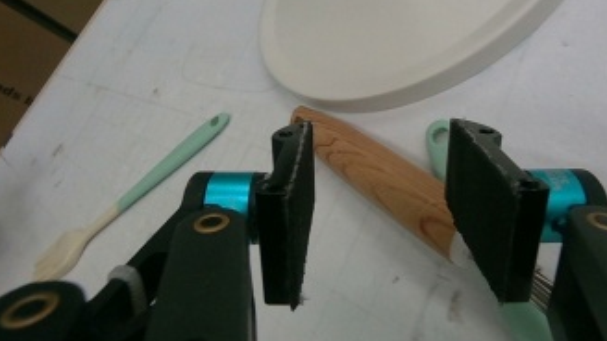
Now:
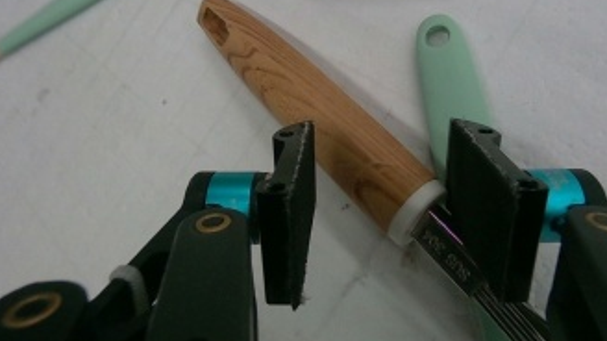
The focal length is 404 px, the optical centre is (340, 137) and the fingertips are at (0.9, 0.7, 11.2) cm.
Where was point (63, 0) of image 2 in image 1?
[164, 163]
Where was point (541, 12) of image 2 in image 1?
[513, 103]
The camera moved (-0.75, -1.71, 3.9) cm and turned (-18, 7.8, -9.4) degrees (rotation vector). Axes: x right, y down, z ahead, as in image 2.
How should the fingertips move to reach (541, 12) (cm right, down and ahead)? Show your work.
Same point in image 1: (513, 103)
Lens distortion: small
With the camera's turn undone = (513, 103) rotated by (18, -7.8, 9.4) degrees = (474, -1)
Disparity in x = 474 - 541 = -67 px
Pixels from centre = 474 - 340 = 134 px
Depth = (focal length × move right - pixels from centre × move ahead) / disparity = (404 × (-0.75) - 134 × 3.9) / (-67) = (-303 - 522.6) / (-67) = -825.6 / (-67) = 12.3 cm
Right of the camera = (x - centre x) × depth / focal length = (541 - 340) × 12.3 / 404 = 6.1 cm
Down from the camera = (y - centre y) × depth / focal length = (12 - 137) × 12.3 / 404 = -3.8 cm
Offset = (right, down, depth) - fingertips = (6.1, -3.8, 12.3) - (0.9, 0.7, 11.2) = (5.2, -4.5, 1.1) cm
Between the fingers? no
